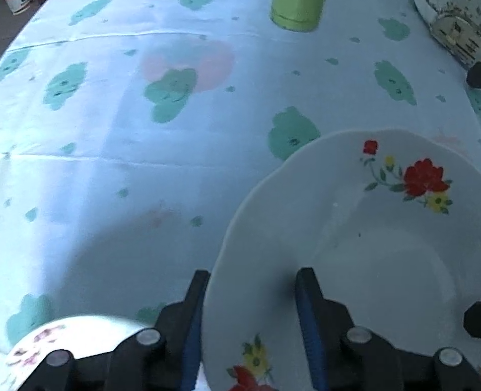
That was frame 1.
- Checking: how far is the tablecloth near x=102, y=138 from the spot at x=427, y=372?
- Approx. 259mm.
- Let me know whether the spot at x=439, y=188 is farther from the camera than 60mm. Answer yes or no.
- Yes.
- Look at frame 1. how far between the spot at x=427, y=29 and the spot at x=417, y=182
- Approx. 369mm.
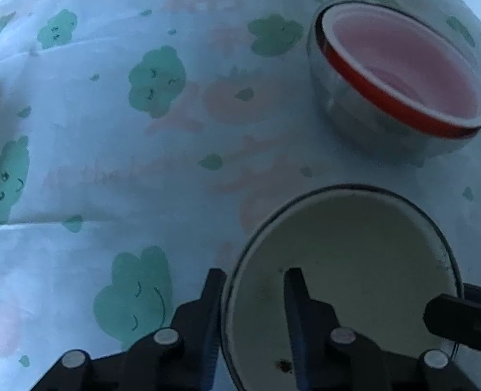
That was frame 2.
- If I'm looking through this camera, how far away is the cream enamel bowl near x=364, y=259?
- Approx. 138mm.
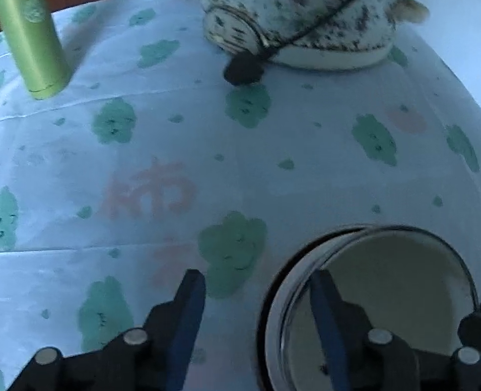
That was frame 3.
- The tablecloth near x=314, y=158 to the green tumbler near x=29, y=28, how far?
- Approx. 319mm.
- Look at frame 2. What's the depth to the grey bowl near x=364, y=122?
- Approx. 148mm.
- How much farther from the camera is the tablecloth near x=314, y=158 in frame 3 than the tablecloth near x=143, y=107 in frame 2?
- 65mm.
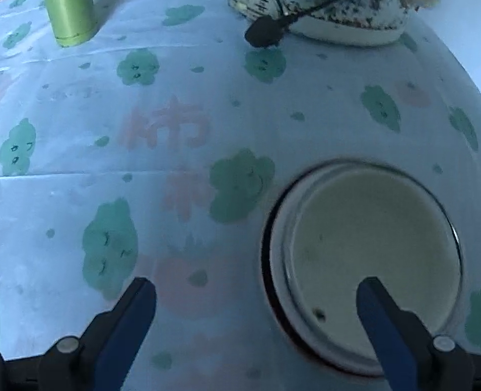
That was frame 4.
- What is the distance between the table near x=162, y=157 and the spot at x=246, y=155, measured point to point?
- Approx. 66mm.
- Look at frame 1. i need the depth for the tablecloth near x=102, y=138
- Approx. 237mm.
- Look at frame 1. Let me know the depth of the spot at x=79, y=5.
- Approx. 339mm.
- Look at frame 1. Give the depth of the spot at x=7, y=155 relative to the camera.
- Approx. 230mm.
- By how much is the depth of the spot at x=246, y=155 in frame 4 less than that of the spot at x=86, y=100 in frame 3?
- 54mm.
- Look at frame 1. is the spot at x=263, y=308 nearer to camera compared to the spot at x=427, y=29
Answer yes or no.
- Yes.
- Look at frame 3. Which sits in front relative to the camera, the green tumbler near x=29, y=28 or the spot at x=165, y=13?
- The green tumbler near x=29, y=28.
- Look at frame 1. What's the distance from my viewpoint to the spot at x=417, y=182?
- Approx. 141mm.
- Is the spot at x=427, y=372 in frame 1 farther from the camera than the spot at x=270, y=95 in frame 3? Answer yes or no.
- No.
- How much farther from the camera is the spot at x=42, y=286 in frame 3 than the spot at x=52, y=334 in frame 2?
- 58mm.
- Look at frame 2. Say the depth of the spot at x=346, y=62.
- Approx. 134mm.
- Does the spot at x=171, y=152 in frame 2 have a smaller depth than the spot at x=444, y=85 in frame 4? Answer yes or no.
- Yes.
